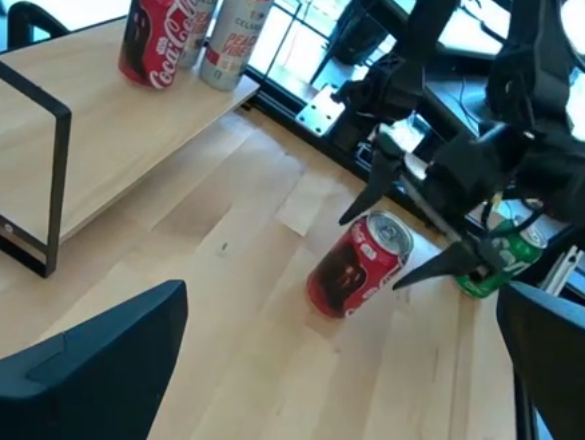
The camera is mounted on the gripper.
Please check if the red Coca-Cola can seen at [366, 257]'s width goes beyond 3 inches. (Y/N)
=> N.
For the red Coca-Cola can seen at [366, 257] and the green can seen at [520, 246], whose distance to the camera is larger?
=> The green can.
